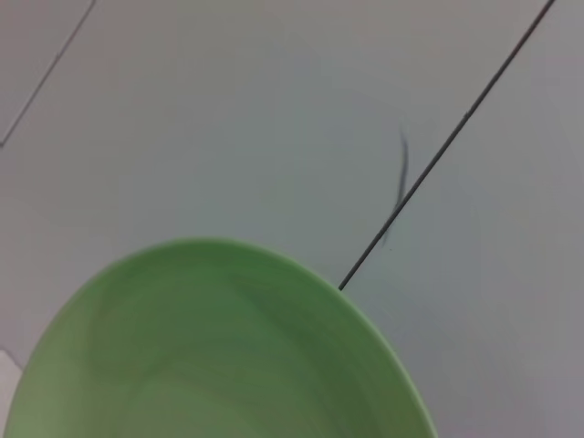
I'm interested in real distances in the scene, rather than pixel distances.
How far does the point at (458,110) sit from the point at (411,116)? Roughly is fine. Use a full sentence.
The segment joining the point at (411,116) and the point at (458,110) has a length of 4 cm.

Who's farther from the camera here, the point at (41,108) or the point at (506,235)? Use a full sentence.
Of the point at (41,108) and the point at (506,235), the more distant from the viewpoint is the point at (41,108).

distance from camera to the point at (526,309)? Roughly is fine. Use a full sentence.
Measured from the camera, the point at (526,309) is 43 cm away.

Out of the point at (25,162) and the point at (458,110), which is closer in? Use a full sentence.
When the point at (25,162) and the point at (458,110) are compared by distance to the camera, the closer is the point at (458,110).

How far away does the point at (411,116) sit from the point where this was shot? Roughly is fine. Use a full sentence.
The distance from the camera to the point at (411,116) is 47 cm.

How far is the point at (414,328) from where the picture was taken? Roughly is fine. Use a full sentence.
Measured from the camera, the point at (414,328) is 45 cm away.

